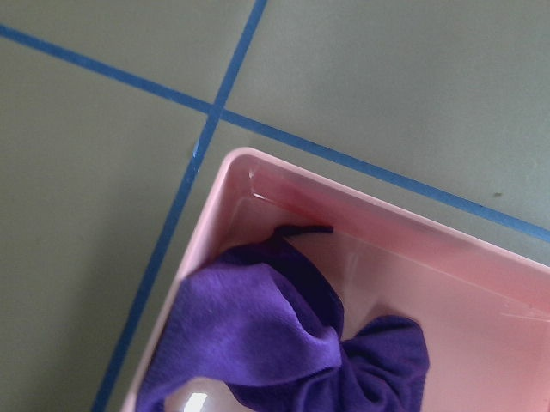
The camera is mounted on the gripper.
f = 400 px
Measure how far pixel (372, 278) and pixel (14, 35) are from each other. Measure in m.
0.370

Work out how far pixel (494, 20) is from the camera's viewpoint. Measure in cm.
38.2

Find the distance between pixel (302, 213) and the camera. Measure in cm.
32.6

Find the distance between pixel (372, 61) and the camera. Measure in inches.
14.4

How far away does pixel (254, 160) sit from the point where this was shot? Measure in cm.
24.1

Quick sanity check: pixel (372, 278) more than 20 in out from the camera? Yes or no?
no

